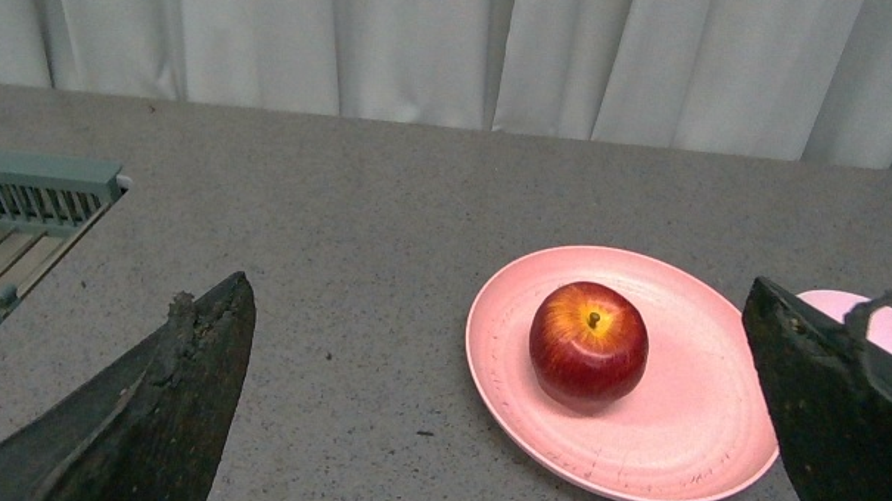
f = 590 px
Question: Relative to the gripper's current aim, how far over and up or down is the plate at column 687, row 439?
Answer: right: 0.157 meters and down: 0.278 meters

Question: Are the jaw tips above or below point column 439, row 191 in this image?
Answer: below

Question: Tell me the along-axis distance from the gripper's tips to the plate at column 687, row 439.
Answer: about 0.177 meters

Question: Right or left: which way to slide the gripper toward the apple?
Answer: right

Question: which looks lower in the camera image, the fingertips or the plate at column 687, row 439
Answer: the plate at column 687, row 439

